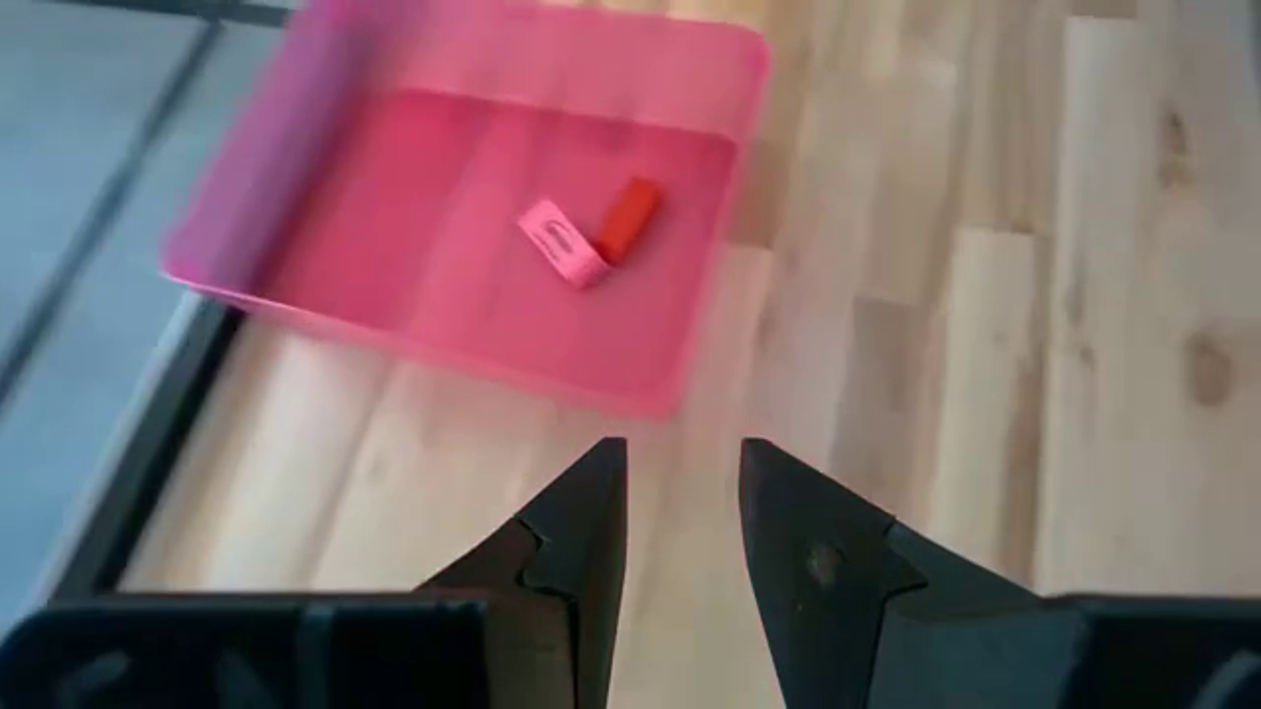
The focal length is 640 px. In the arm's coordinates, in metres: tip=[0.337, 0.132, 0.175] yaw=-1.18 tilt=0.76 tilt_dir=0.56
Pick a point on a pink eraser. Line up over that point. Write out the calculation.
Pink eraser: at (558, 241)
Where the gripper would land: (727, 565)
Gap right in the image ≈ -0.078 m
Gap up in the image ≈ 0.163 m
Image right, in the arm's axes = (cos(yaw), sin(yaw)) = (cos(-1.18), sin(-1.18)) = (0.381, -0.925)
Image up, in the arm's axes = (-sin(yaw), cos(yaw)) = (0.925, 0.381)
Move = gap right × image right + gap up × image up = -0.078 × (0.381, -0.925) + 0.163 × (0.925, 0.381) = (0.121, 0.134) m
Target = tip + move = (0.337, 0.132) + (0.121, 0.134) = (0.458, 0.266) m
Distance to move = √(0.121² + 0.134²) = 0.181 m
Lined up before moving (within 0.02 m)? 0.181 ≥ 0.02, so no
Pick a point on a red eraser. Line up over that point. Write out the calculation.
Red eraser: at (629, 213)
Where the gripper would land: (727, 565)
Gap right in the image ≈ -0.040 m
Gap up in the image ≈ 0.176 m
Image right, in the arm's axes = (cos(yaw), sin(yaw)) = (cos(-1.18), sin(-1.18)) = (0.381, -0.925)
Image up, in the arm's axes = (-sin(yaw), cos(yaw)) = (0.925, 0.381)
Move = gap right × image right + gap up × image up = -0.040 × (0.381, -0.925) + 0.176 × (0.925, 0.381) = (0.148, 0.104) m
Target = tip + move = (0.337, 0.132) + (0.148, 0.104) = (0.485, 0.236) m
Distance to move = √(0.148² + 0.104²) = 0.181 m
Lined up before moving (within 0.02 m)? 0.181 ≥ 0.02, so no
